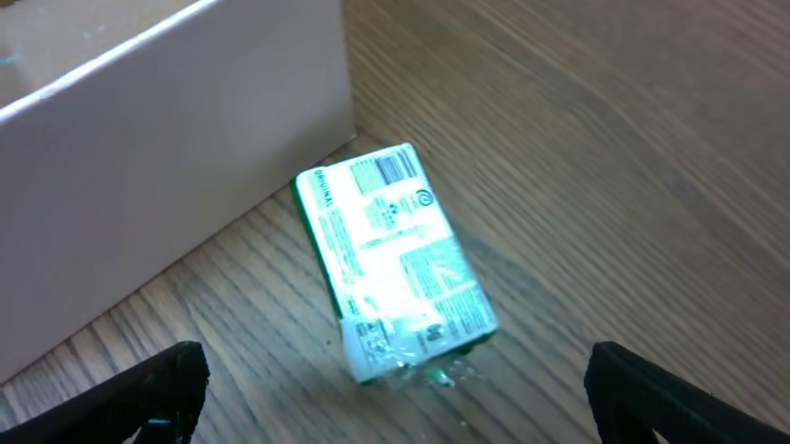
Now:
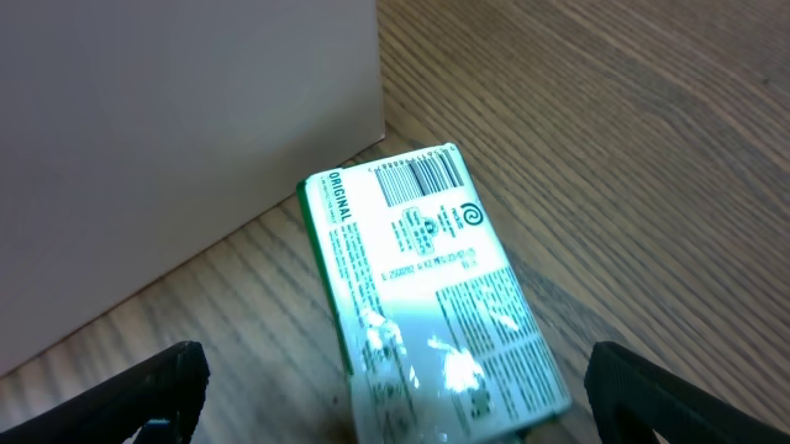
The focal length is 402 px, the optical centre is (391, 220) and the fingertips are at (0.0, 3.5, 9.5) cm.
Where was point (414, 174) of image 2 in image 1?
[379, 169]
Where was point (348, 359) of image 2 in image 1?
[338, 307]
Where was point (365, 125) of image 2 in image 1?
[340, 129]
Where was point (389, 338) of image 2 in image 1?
[368, 290]
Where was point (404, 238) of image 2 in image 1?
[374, 218]
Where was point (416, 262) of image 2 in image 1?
[384, 235]
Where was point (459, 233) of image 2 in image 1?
[415, 212]
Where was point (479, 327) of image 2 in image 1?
[432, 279]
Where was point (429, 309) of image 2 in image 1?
[395, 268]
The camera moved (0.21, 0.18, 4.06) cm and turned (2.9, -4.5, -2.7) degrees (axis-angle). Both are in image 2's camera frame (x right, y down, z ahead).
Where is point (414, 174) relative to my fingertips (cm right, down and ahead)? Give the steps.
In image 1: (379, 169)
Lens distortion: small
With the camera's turn undone = (379, 169) rotated by (-2.9, 4.5, 2.7) degrees = (412, 190)
Disparity in y = 190 - 174 = 16 px
Pixels from centre = 190 - 220 = -30 px
Depth = (focal length * move down - pixels from centre * move ahead) / disparity = (402 * 0.18 - (-30) * 4.06) / 16 = (72.36 - (-121.8)) / 16 = 194.16 / 16 = 12.1 cm
Right of the camera = (x - centre x) * depth / focal length = (414 - 391) * 12.1 / 402 = 0.7 cm
Down from the camera = (y - centre y) * depth / focal length = (174 - 220) * 12.1 / 402 = -1.4 cm
From the fingertips = (right, down, depth) - fingertips = (0.7, -1.4, 12.1) - (0.0, 3.5, 9.5) = (0.7, -4.9, 2.6) cm
Between the fingers? no
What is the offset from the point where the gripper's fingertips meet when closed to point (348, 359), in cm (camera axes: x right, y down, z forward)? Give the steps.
In image 1: (338, 307)
Lens distortion: small
With the camera's turn undone = (338, 307) rotated by (-2.9, 4.5, 2.7) degrees = (365, 326)
Disparity in y = 326 - 359 = -33 px
Pixels from centre = 326 - 220 = 106 px
Depth = (focal length * move down - pixels from centre * move ahead) / disparity = (402 * 0.18 - 106 * 4.06) / (-33) = (72.36 - 430.36) / (-33) = -358 / (-33) = 10.8 cm
Right of the camera = (x - centre x) * depth / focal length = (348 - 391) * 10.8 / 402 = -1.2 cm
Down from the camera = (y - centre y) * depth / focal length = (359 - 220) * 10.8 / 402 = 3.7 cm
From the fingertips = (right, down, depth) - fingertips = (-1.2, 3.7, 10.8) - (0.0, 3.5, 9.5) = (-1.2, 0.2, 1.3) cm
Between the fingers? maybe
